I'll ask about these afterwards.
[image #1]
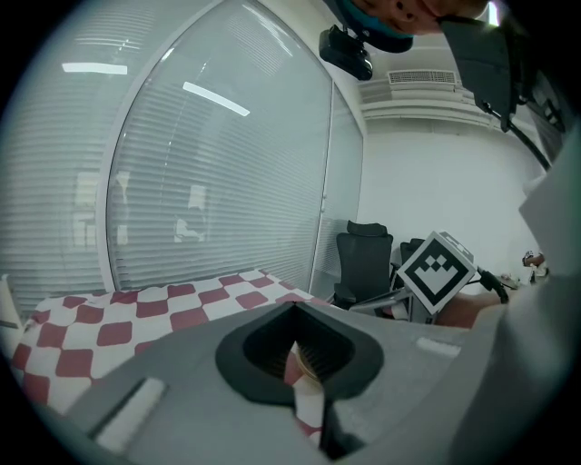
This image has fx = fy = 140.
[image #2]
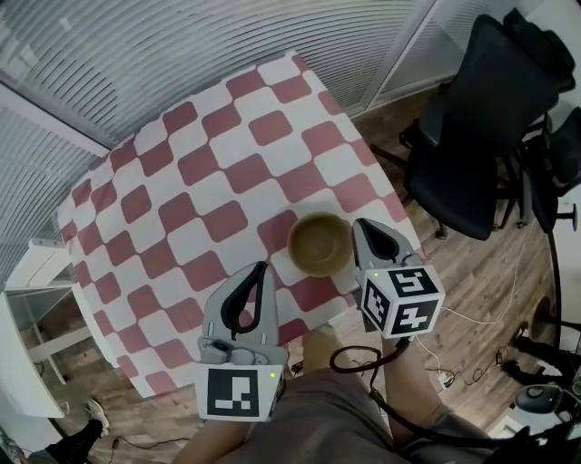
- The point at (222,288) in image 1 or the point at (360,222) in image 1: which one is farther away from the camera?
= point at (360,222) in image 1
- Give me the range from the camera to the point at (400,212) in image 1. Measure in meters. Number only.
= 1.56
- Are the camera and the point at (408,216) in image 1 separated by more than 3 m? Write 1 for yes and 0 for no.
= 0
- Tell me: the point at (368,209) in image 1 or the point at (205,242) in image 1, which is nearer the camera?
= point at (205,242) in image 1
